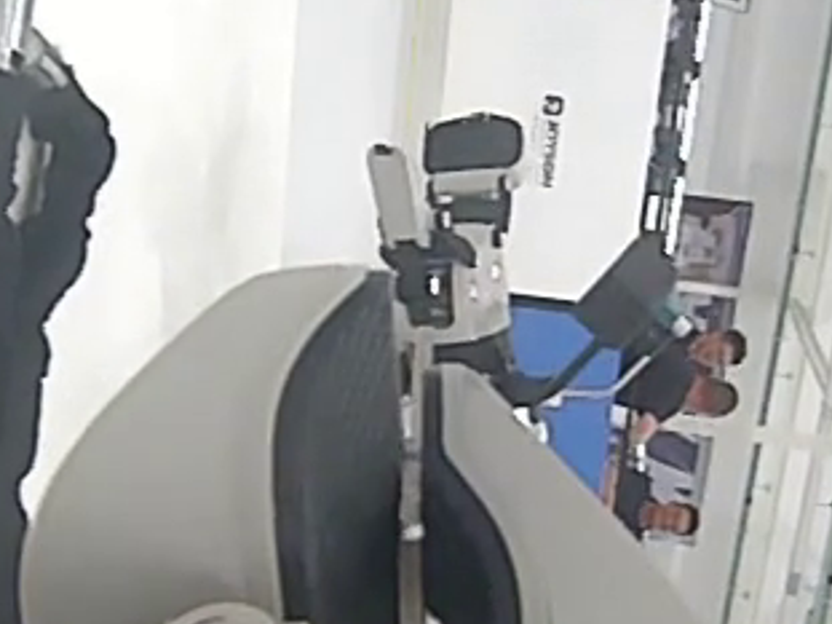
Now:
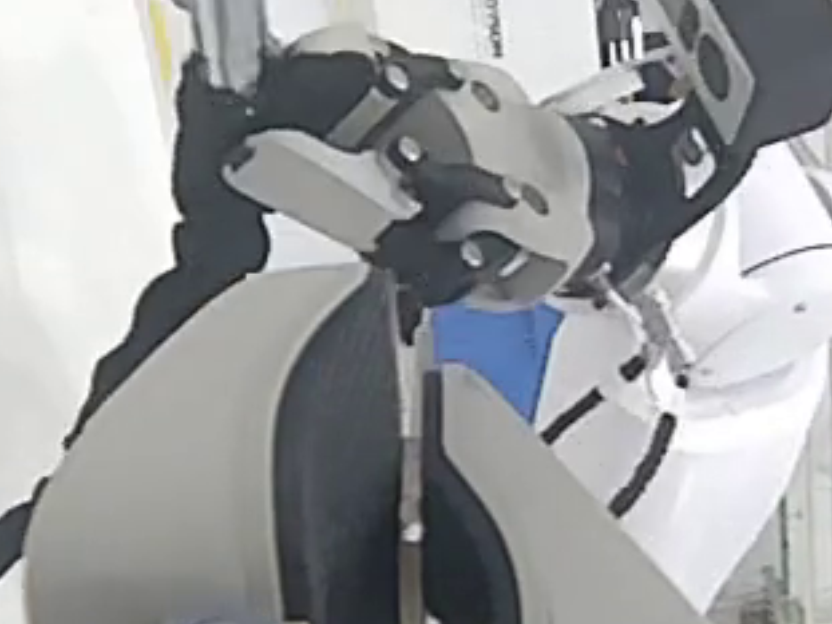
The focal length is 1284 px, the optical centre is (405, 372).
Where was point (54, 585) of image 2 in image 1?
on the gripper
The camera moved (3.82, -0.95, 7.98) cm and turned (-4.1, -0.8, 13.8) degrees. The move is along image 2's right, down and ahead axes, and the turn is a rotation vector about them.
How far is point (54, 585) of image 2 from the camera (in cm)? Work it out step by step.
Same point in image 1: it moves with the camera, so can't triangulate
Depth by eye ≈ 10.6 cm
